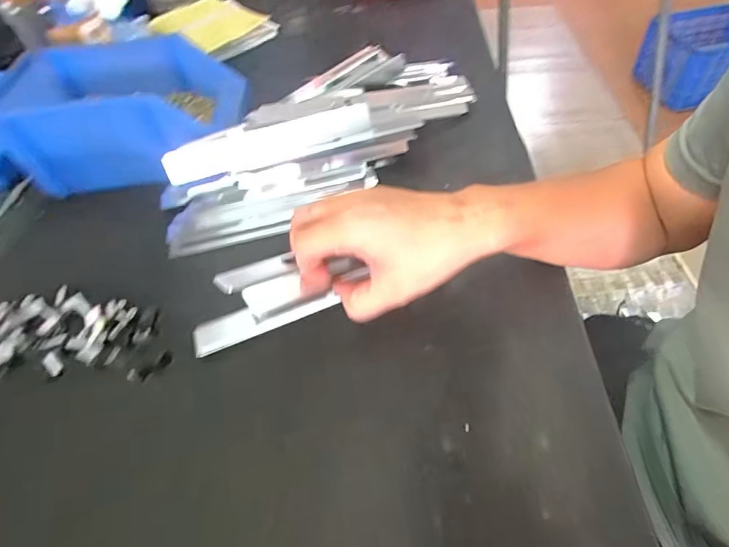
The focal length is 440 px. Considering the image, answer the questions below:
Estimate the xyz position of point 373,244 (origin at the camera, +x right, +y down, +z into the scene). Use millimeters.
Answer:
(8, -20, 296)

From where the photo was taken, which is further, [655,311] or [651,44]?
[651,44]

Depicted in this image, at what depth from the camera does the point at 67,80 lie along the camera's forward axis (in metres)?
0.574

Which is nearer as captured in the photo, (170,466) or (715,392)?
(715,392)

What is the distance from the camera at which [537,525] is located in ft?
0.948

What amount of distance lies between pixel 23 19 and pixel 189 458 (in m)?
0.597

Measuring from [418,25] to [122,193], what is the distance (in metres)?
0.635

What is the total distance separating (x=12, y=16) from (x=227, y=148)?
388 millimetres

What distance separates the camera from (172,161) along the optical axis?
0.440 m

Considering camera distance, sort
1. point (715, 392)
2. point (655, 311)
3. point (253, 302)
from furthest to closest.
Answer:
1. point (655, 311)
2. point (253, 302)
3. point (715, 392)

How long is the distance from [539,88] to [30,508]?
2.068 metres

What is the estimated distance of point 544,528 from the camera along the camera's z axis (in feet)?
0.941

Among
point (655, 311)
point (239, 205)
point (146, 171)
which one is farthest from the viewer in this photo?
point (655, 311)

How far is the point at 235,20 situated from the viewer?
0.839m

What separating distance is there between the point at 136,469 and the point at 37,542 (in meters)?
0.066

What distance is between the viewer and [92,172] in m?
0.542

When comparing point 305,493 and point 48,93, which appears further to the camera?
point 48,93

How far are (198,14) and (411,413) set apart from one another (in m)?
0.819

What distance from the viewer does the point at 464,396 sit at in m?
0.349

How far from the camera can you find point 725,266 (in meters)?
0.271

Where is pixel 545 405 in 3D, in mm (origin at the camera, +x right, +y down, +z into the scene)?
(139, 100, 326)

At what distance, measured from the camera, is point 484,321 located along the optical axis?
380mm

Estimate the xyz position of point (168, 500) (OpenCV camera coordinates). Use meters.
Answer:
(-0.143, 0.169, 0.356)
